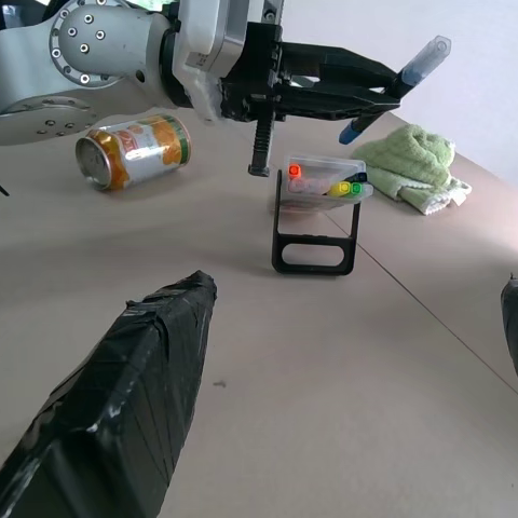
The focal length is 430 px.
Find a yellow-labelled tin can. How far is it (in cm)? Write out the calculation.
Pixel: (134, 152)
Edges: (79, 168), (188, 135)
Span in the image = sqrt((188 - 79)**2 + (168 - 135)**2) = 114 px
Real span ~ 11.4 cm
Distance = focal length * real span / span in the image = 430 * 11.4 / 114 = 43.0 cm
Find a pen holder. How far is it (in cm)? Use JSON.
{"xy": [325, 181], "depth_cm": 34.9}
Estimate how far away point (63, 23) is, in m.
0.243
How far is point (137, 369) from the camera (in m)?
0.062
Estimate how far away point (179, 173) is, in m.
0.475
